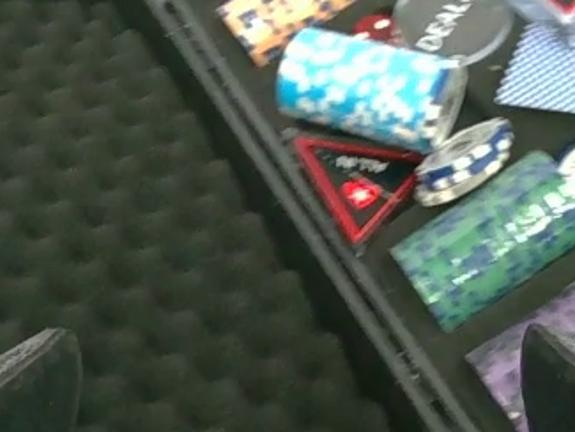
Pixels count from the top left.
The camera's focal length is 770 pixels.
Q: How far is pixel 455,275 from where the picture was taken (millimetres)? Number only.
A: 278
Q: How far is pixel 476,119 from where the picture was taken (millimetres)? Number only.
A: 323
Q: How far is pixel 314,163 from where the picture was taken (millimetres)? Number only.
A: 325
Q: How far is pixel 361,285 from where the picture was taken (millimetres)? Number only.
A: 302
